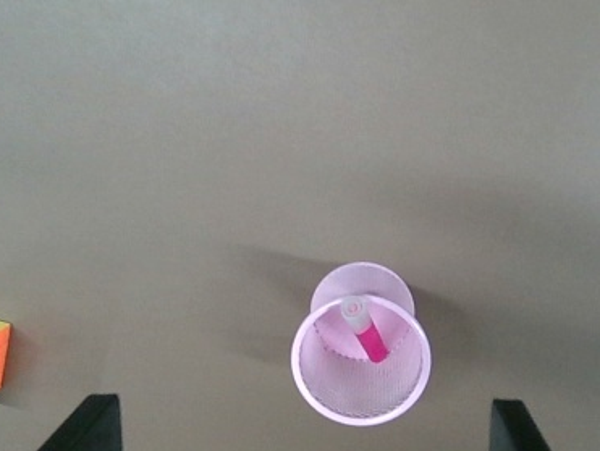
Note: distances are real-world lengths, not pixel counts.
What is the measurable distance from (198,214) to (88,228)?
3.54 inches

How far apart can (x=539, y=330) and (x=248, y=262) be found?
23.8 cm

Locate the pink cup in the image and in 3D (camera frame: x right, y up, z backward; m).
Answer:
[359,385], at (0.044, -0.117, -0.463)

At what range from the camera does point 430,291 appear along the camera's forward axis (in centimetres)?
49.4

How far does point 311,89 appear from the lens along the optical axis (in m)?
0.473

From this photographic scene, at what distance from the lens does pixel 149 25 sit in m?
0.475

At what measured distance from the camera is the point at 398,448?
52.2cm

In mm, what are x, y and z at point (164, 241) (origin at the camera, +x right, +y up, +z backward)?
(-107, -12, -508)

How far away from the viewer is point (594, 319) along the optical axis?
48.5 cm

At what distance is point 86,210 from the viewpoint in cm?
50.9

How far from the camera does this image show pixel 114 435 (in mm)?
153

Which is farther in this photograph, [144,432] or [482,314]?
[144,432]

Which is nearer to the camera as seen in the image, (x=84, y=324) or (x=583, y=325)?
(x=583, y=325)

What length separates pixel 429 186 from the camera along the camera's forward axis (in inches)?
18.82

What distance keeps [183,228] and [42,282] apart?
0.126 meters

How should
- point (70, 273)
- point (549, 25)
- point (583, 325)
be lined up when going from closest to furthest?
point (549, 25)
point (583, 325)
point (70, 273)

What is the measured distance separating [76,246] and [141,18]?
18.7 centimetres

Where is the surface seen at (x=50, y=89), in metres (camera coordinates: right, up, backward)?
(-0.191, 0.105, -0.493)
